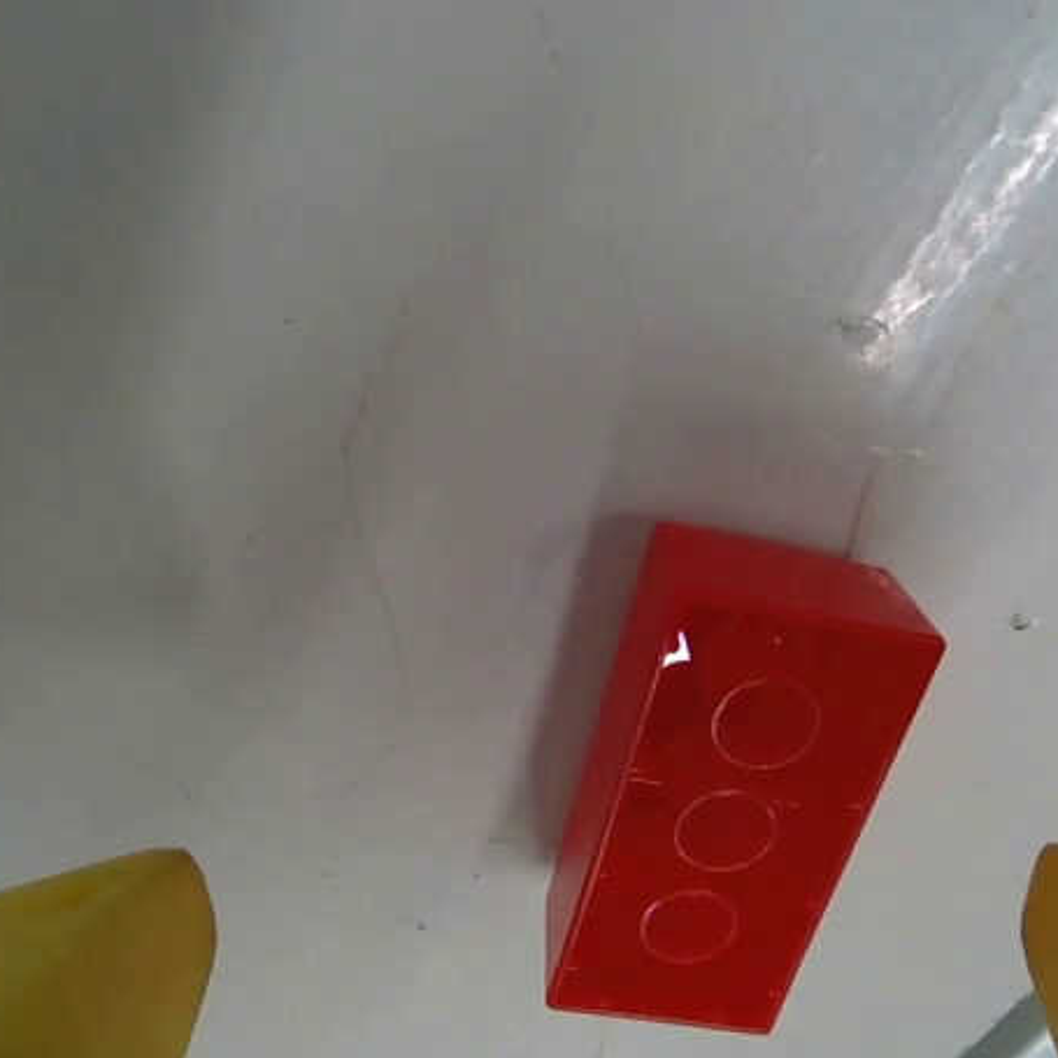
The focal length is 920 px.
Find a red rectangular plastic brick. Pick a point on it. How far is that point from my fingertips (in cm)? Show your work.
Where the fingertips would meet: pixel (616, 897), depth ≈ 9.4 cm
Red rectangular plastic brick: pixel (740, 780), depth ≈ 10.9 cm
Ahead = object depth − fingertip depth = 10.9 − 9.4 = 1.5 cm
Right of the fingertips ≈ 1.5 cm
Down from the fingertips ≈ -0.8 cm
Distance = √(ahead² + right² + down²) = √(1.5² + 1.5² + (-0.8)²) = 2.3 cm
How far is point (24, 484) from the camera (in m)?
0.111
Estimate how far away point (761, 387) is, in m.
0.112
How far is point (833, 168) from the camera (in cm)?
10.2
